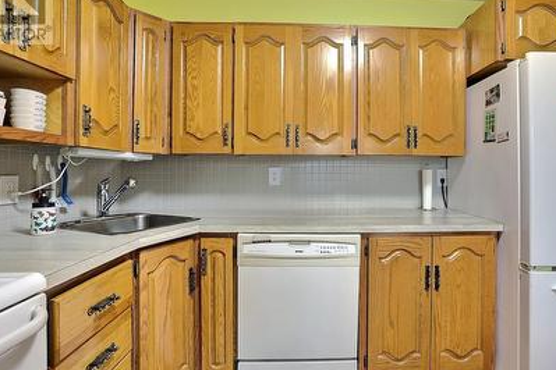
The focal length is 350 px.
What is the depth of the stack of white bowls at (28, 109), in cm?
131.2
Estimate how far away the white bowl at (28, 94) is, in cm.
131.4
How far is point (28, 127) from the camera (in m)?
1.314
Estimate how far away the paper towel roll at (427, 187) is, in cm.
234.4
